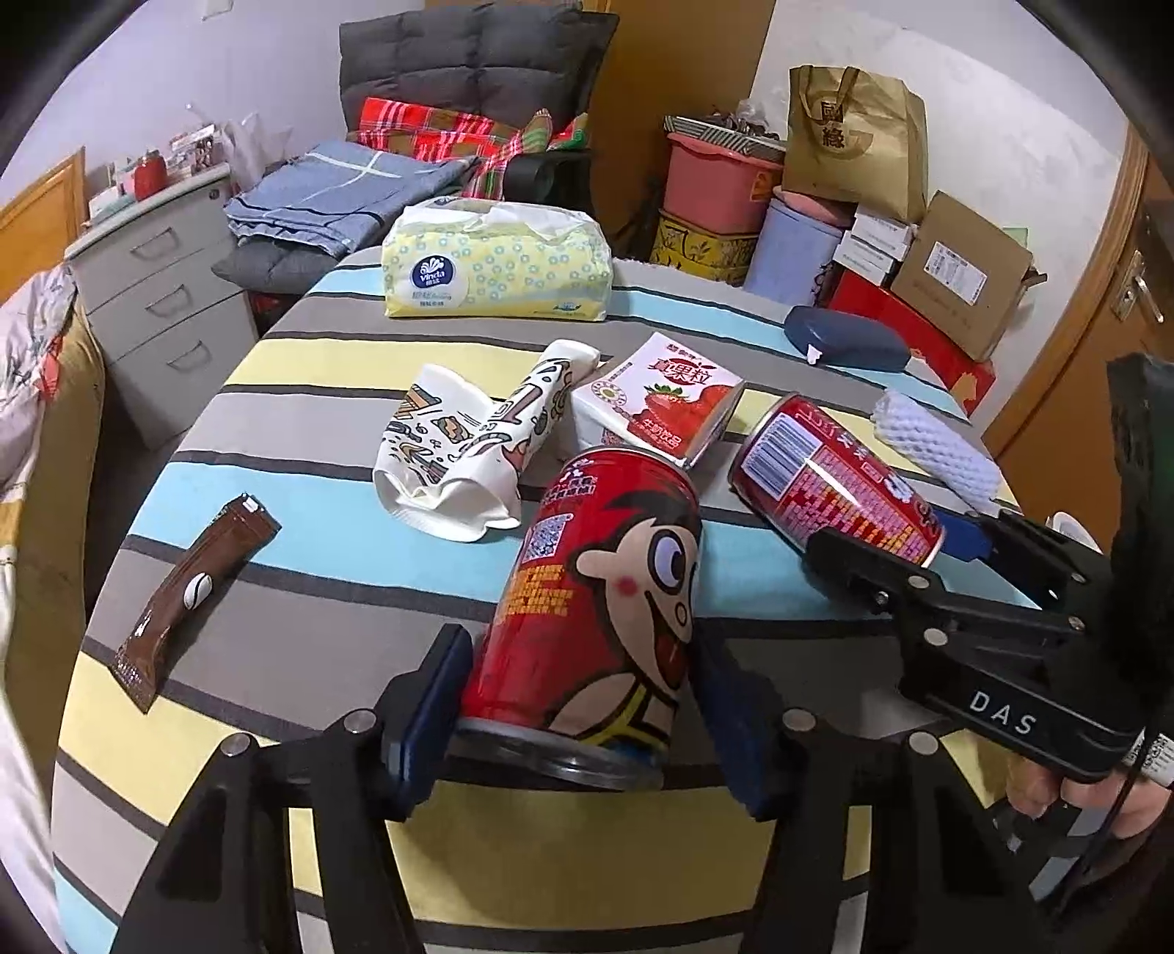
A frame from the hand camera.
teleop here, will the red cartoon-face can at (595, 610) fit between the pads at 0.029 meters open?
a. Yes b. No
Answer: b
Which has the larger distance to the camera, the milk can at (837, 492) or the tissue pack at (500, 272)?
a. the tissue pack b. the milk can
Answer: a
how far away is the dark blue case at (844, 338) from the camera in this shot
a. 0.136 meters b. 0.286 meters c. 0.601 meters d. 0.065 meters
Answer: b
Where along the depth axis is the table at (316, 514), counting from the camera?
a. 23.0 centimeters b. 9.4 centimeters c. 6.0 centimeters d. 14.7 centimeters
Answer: d
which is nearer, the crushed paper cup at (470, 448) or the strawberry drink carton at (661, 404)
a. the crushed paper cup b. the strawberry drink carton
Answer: a
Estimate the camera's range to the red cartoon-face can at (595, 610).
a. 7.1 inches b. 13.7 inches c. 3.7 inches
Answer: c
